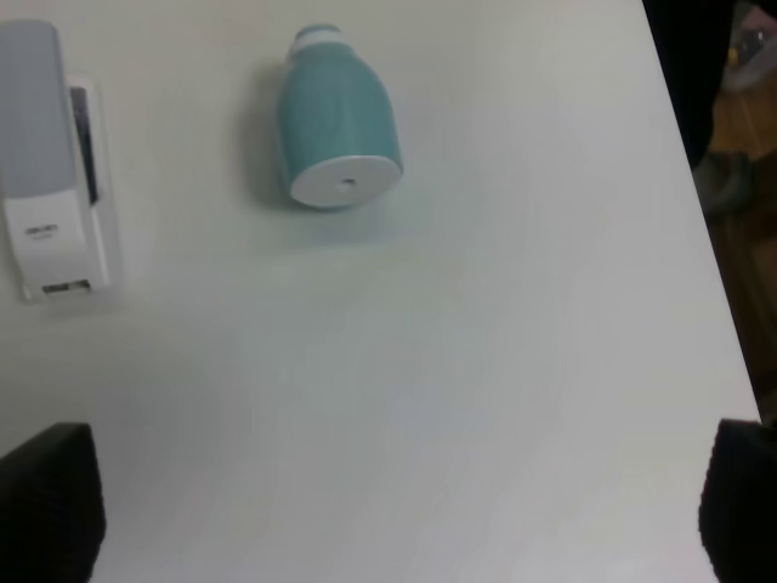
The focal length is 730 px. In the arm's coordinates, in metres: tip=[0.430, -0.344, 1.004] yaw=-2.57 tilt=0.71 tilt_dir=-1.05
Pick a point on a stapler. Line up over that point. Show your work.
Stapler: at (49, 159)
Going straight down, the gripper lands at: (369, 520)
Error right in the picture ~ -0.157 m
Error up in the picture ~ 0.165 m
Picture right, in the arm's axes = (cos(yaw), sin(yaw)) = (cos(-2.57), sin(-2.57)) = (-0.841, -0.541)
Picture up, in the arm's axes = (-sin(yaw), cos(yaw)) = (0.541, -0.841)
Move = error right * picture right + error up * picture up = -0.157 * (-0.841, -0.541) + 0.165 * (0.541, -0.841) = (0.221, -0.054) m
New position = tip + move = (0.430, -0.344) + (0.221, -0.054) = (0.651, -0.398) m
Length of the move = sqrt(0.221**2 + (-0.054)**2) = 0.228 m
Already lined up (within 0.02 m)? 0.228 >= 0.02, so no
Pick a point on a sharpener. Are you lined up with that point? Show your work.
Sharpener: at (334, 122)
Going straight down, the gripper lands at: (369, 520)
Error right in the picture ~ -0.020 m
Error up in the picture ~ 0.179 m
Picture right, in the arm's axes = (cos(yaw), sin(yaw)) = (cos(-2.57), sin(-2.57)) = (-0.841, -0.541)
Picture up, in the arm's axes = (-sin(yaw), cos(yaw)) = (0.541, -0.841)
Move = error right * picture right + error up * picture up = -0.020 * (-0.841, -0.541) + 0.179 * (0.541, -0.841) = (0.114, -0.140) m
New position = tip + move = (0.430, -0.344) + (0.114, -0.140) = (0.544, -0.484) m
Length of the move = sqrt(0.114**2 + (-0.140)**2) = 0.181 m
Lined up (within 0.02 m)? 0.181 >= 0.02, so no
